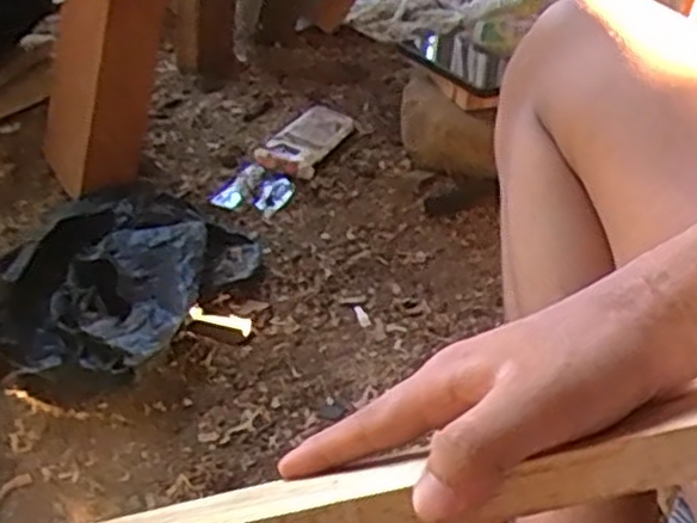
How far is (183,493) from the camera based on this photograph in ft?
2.097

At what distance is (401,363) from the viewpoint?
2.340ft

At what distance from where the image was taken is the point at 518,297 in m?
0.467

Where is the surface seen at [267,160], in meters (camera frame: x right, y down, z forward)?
(-0.089, -0.112, 0.948)

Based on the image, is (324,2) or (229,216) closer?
(229,216)

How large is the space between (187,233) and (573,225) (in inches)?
17.59

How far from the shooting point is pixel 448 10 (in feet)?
4.412

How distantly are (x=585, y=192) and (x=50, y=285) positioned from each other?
54.4 cm

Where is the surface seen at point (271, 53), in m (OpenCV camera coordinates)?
(-0.112, -0.303, 1.240)

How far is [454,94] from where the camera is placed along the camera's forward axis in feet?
2.992

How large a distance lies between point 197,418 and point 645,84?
451 mm

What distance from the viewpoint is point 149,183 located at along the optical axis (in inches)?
36.30

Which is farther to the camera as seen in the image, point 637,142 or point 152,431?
point 152,431

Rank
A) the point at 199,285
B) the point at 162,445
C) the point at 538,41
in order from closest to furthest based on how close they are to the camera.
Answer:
1. the point at 538,41
2. the point at 162,445
3. the point at 199,285

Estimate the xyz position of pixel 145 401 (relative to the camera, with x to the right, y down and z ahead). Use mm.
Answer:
(-171, 118, 717)

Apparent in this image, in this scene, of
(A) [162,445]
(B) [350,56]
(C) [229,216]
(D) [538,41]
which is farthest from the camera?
(B) [350,56]

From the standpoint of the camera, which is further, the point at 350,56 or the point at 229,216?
the point at 350,56

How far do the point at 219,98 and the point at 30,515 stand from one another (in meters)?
0.601

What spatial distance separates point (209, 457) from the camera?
669 millimetres

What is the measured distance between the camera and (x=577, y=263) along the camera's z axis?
1.423ft

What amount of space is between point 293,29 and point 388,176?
1.406 ft

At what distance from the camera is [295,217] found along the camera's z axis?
88.9 centimetres
